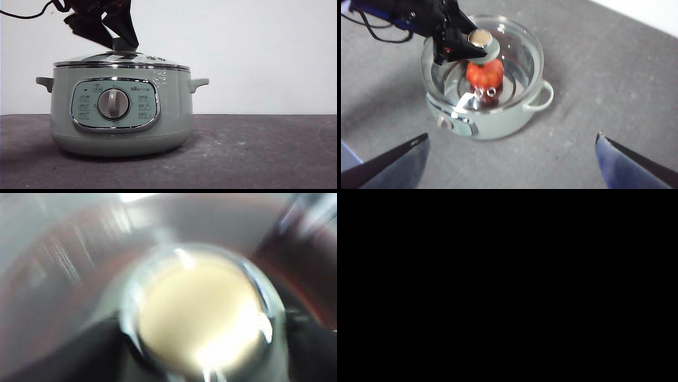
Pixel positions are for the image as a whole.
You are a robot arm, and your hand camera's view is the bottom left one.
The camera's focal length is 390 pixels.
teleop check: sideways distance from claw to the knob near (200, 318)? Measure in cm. With respect to the gripper tips, the lateral displacement of the knob near (200, 318) is 0.2 cm left.
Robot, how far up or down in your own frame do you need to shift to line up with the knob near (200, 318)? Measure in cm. Aligning the fingers with the knob near (200, 318), as seen in the wrist camera, takes a vertical move of 0.5 cm up.
